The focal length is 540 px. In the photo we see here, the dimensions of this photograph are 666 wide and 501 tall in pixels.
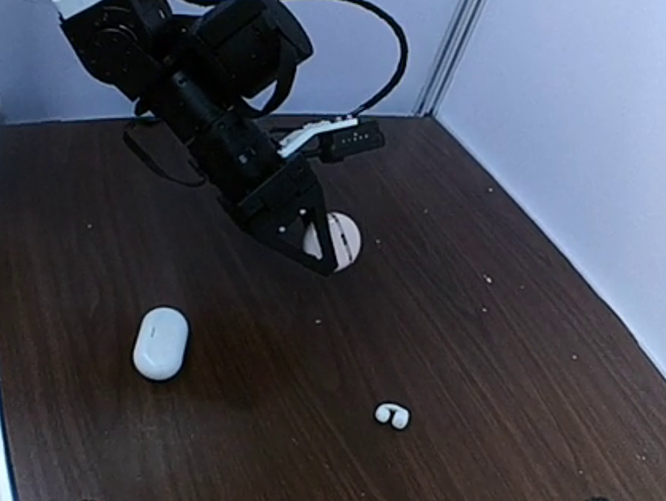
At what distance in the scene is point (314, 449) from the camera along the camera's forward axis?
1.331 feet

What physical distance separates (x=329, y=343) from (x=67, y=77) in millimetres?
471

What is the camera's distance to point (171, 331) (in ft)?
1.374

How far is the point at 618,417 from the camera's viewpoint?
521 mm

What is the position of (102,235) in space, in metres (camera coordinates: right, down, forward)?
(-0.226, -0.015, 0.500)

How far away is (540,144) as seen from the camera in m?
0.767

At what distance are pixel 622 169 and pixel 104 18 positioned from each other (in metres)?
0.640

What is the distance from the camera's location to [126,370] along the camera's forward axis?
15.91 inches

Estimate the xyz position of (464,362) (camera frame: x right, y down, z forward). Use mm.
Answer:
(130, 111, 519)

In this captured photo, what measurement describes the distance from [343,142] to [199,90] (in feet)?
0.408

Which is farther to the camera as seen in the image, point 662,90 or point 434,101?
point 434,101

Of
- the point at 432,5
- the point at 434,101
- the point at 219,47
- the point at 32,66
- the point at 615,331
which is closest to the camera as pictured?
the point at 219,47

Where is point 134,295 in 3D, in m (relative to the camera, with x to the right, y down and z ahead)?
(-0.177, 0.040, 0.461)

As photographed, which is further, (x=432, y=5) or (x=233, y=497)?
(x=432, y=5)

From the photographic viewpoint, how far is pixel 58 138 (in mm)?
588

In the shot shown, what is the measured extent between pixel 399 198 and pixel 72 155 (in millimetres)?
410

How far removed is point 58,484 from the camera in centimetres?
31.8

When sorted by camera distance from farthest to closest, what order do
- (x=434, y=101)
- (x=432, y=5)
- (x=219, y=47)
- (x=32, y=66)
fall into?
1. (x=434, y=101)
2. (x=432, y=5)
3. (x=32, y=66)
4. (x=219, y=47)

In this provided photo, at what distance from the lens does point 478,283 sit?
0.619 meters

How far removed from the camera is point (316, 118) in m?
0.800

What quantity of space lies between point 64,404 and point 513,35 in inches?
31.13

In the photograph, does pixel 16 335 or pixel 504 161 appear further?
pixel 504 161

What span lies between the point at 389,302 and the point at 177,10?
0.449 meters
